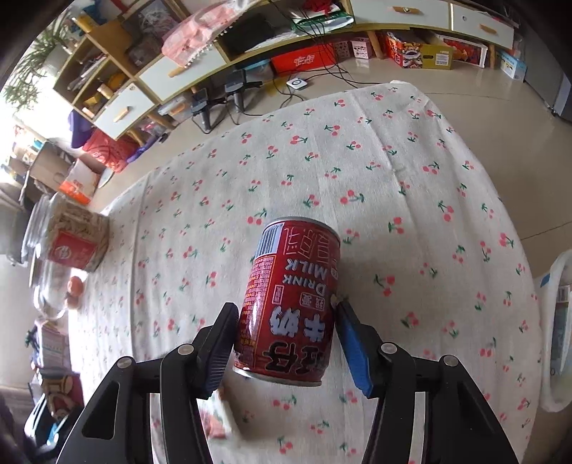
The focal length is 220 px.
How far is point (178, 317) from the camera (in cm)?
18.8
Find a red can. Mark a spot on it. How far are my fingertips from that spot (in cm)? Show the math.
Where the fingertips would meet: pixel (289, 311), depth: about 12.9 cm
Red can: pixel (282, 343), depth: about 9.0 cm
Ahead = object depth - fingertip depth = 9.0 - 12.9 = -3.9 cm
Right of the fingertips: about -0.3 cm
Down from the fingertips: about 0.4 cm
Straight-line distance = sqrt(ahead^2 + right^2 + down^2) = sqrt((-3.9)^2 + (-0.3)^2 + 0.4^2) = 3.9 cm
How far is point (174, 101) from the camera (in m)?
0.773
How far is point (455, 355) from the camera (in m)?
0.106
